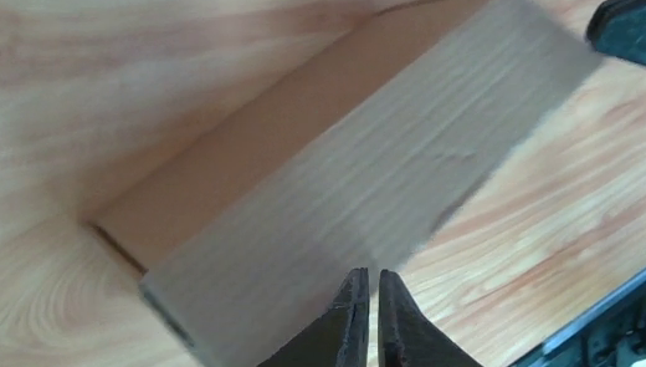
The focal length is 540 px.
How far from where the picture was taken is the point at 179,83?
24.0cm

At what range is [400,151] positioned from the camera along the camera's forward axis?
17.4 centimetres

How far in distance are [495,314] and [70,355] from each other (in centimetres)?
27.2

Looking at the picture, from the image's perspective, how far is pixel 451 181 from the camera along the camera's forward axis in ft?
0.560

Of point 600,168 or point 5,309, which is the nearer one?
point 5,309

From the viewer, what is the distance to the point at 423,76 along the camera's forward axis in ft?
0.615

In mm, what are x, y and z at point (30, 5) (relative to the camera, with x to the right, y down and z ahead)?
(-105, -64, 210)

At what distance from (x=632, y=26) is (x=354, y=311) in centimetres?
12.3

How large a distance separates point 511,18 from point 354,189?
0.320 feet

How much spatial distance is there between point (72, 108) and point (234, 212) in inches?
3.95

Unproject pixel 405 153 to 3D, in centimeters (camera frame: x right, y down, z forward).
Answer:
(2.7, -1.0, 17.3)

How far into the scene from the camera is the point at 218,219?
0.159m

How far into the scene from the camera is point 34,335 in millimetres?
222

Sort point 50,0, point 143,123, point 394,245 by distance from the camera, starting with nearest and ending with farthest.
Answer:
point 394,245, point 50,0, point 143,123

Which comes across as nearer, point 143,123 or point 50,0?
point 50,0

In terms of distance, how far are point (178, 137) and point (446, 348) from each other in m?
0.182

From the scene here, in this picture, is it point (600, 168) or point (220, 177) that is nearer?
point (220, 177)

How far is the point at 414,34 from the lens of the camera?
223 millimetres

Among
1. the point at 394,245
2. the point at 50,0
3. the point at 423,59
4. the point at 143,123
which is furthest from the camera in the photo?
the point at 143,123

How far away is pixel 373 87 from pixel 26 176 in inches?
5.34

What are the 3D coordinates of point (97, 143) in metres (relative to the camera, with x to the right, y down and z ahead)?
(-0.090, -0.016, 0.226)

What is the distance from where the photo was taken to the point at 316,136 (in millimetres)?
177

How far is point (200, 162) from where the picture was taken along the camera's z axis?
0.220 m
